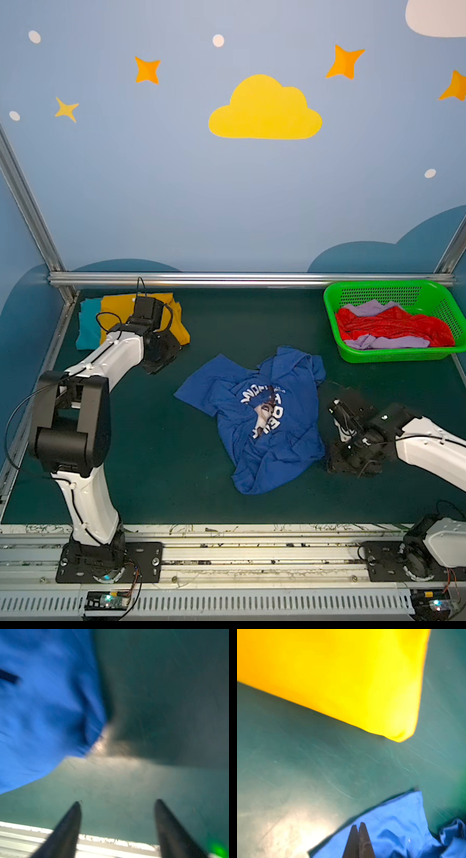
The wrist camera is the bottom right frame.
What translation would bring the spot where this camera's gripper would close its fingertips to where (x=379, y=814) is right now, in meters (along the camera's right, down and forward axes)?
(0.036, 0.043, 0.088)

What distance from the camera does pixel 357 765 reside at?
161mm

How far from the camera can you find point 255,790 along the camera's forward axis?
12.6cm

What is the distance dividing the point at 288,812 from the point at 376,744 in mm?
124

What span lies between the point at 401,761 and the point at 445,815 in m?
0.168

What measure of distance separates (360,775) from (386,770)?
0.133 ft

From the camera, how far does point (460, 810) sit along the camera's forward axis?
0.845 ft

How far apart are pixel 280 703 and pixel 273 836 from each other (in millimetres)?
127

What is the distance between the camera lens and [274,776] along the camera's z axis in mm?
130

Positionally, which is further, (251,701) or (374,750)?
(374,750)

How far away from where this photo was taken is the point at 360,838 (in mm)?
73

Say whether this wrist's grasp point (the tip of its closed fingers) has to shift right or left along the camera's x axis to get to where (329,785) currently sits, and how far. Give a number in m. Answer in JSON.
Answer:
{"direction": "left", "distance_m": 0.030}

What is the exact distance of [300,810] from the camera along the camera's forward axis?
14.3 cm

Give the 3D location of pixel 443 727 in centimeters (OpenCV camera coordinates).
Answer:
(15.6, -2.5, 20.8)

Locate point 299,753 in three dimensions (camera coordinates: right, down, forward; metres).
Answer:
(-0.053, 0.010, 0.136)

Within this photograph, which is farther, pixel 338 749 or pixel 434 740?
pixel 434 740

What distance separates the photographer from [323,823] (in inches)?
6.04

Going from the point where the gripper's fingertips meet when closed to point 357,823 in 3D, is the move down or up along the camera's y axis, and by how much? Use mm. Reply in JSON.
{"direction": "down", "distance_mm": 47}

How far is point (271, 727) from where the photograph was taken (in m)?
0.125

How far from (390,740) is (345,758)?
68 millimetres

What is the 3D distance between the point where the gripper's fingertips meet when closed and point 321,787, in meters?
0.068

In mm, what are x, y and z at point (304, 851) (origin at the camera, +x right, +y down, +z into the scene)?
(-54, 117, 150)

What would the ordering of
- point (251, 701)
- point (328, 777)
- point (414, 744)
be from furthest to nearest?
point (414, 744) > point (328, 777) > point (251, 701)

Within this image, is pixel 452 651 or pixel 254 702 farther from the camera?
pixel 452 651

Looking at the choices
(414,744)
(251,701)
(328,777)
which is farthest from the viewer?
(414,744)

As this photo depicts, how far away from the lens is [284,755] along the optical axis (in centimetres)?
13.1
